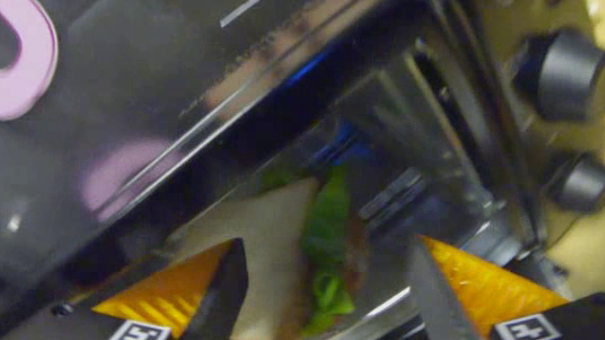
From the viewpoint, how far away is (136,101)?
20.26 inches

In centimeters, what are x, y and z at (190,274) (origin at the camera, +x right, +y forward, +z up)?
(-3.7, 11.2, -4.1)

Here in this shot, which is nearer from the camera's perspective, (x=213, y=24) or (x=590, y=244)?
(x=590, y=244)

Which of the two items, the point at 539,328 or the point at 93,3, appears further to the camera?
the point at 93,3

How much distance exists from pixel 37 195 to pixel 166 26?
0.44 meters

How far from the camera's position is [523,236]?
5.78 inches

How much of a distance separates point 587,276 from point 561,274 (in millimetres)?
18

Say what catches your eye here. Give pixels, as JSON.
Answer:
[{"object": "sandwich", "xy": [293, 252]}, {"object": "toaster oven", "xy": [502, 55]}]

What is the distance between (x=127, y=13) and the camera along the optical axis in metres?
0.43

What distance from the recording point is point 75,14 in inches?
16.11

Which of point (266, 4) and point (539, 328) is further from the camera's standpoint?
point (266, 4)

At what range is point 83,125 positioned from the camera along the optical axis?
1.672 feet

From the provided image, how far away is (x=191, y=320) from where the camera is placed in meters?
0.09

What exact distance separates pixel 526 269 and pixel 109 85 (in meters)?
0.57

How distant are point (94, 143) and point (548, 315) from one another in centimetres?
62.3

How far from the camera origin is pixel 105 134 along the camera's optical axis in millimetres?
529

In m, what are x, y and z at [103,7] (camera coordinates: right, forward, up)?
(-0.301, 0.417, 0.252)

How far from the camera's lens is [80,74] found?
0.46m
